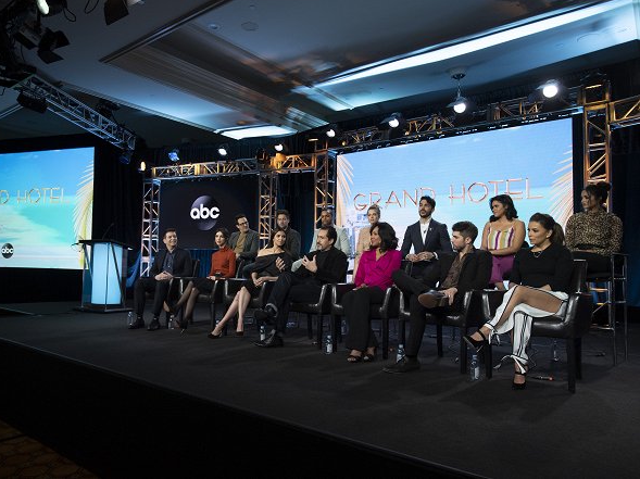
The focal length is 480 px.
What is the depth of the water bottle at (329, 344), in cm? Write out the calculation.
Endpoints: (328, 334), (328, 354)
Real size ≈ 15.1 cm
Size in the image = 354 − 334 = 20 px
Distance from the camera = focal length × real size / size in the image = 480 × 15.1 / 20 = 362.4 cm
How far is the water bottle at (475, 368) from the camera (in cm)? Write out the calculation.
Endpoints: (475, 353), (475, 380)
Real size ≈ 16.0 cm
Size in the image = 380 − 353 = 27 px
Distance from the camera = focal length × real size / size in the image = 480 × 16.0 / 27 = 284.4 cm
